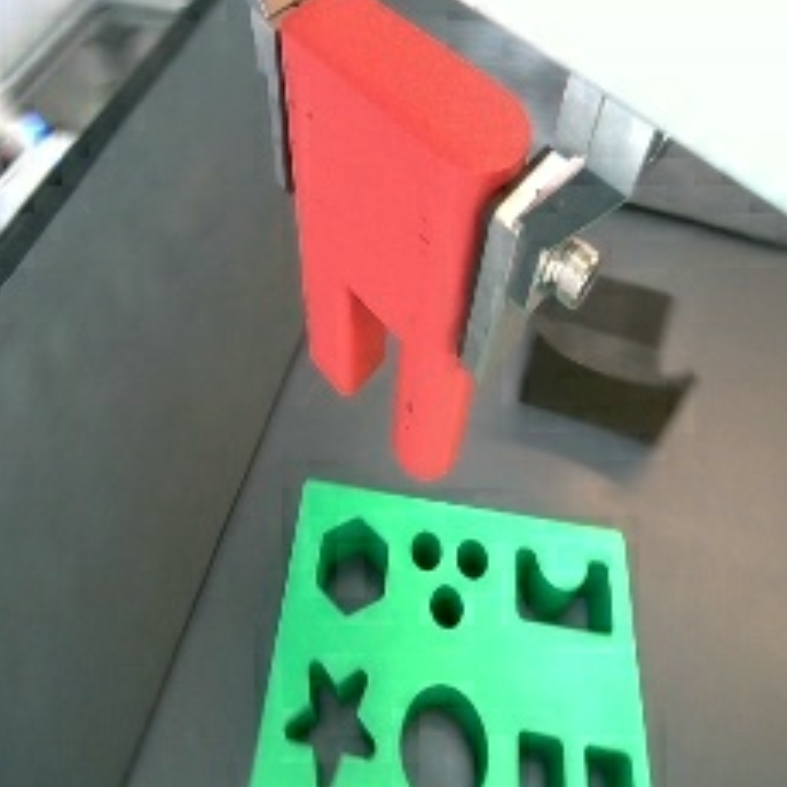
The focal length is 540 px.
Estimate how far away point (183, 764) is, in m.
0.366
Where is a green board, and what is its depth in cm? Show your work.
Position in the image: (396, 610)
Opposite edges: (280, 635), (634, 635)
Apparent size = 634 - 280 = 354 px
True size: about 22.9 cm
Depth = focal length * true size / apparent size = 540 * 22.9 / 354 = 34.9 cm
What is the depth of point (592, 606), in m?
0.383
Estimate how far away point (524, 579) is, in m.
0.394
